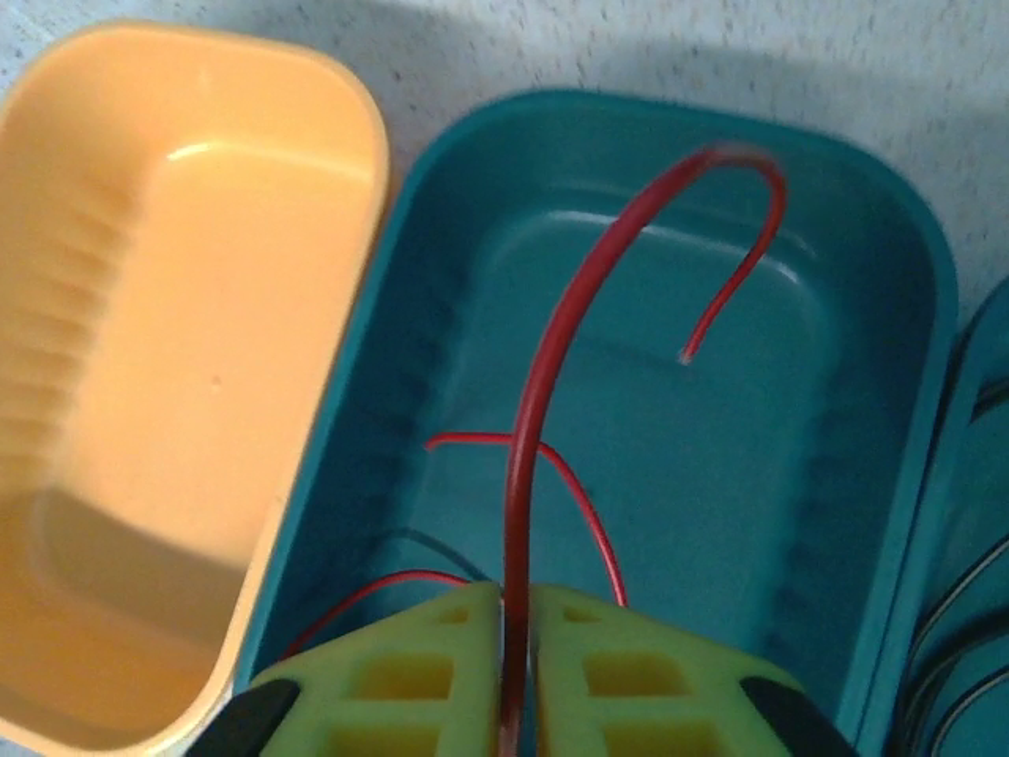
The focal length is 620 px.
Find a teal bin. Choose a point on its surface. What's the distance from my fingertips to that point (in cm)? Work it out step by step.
Where the fingertips would meet: at (516, 614), depth ≈ 9.3 cm
Teal bin: at (751, 477), depth ≈ 22.3 cm
Forward = object depth − fingertip depth = 22.3 − 9.3 = 13.0 cm
Right of the fingertips ≈ 8.7 cm
Down from the fingertips ≈ -0.1 cm
Straight-line distance = √(forward² + right² + down²) = √(13.0² + 8.7² + (-0.1)²) = 15.6 cm
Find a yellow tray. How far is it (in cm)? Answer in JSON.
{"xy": [194, 177], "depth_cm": 28.2}
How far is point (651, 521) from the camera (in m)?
0.227
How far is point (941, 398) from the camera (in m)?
0.163
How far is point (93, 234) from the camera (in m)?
0.269
